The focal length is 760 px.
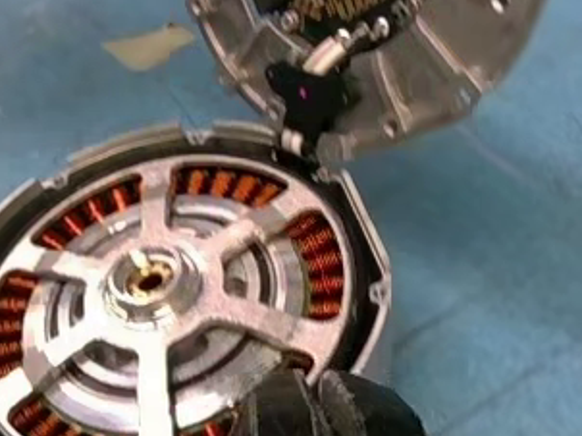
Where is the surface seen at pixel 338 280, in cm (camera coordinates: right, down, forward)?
(0.9, 1.2, 14.7)

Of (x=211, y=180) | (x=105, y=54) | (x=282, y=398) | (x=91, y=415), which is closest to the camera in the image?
(x=282, y=398)

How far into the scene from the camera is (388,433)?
0.076 m

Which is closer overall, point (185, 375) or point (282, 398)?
point (282, 398)

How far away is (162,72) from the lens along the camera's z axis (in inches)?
10.04

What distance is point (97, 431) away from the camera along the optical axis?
134mm

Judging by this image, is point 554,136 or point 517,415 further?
point 554,136

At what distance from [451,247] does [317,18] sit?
63mm

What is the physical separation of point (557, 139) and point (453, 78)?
74 mm

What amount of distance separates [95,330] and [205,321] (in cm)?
2.2

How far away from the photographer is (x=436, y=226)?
0.189m

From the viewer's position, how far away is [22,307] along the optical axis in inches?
6.01

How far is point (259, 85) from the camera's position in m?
0.169

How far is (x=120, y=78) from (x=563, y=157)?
14.1 centimetres

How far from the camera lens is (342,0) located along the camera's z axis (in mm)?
152

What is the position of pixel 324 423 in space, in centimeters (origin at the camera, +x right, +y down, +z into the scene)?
(0.4, 2.3, 8.3)

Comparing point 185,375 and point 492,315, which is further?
point 492,315

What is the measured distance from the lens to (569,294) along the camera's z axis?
172 millimetres

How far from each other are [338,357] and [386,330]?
11 mm

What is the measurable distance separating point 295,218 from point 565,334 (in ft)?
0.209

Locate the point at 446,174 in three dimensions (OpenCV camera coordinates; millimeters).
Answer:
(39, -10, 199)

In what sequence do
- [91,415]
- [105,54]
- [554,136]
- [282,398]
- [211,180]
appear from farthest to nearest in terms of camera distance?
1. [105,54]
2. [554,136]
3. [211,180]
4. [91,415]
5. [282,398]

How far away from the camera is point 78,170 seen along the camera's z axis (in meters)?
0.172
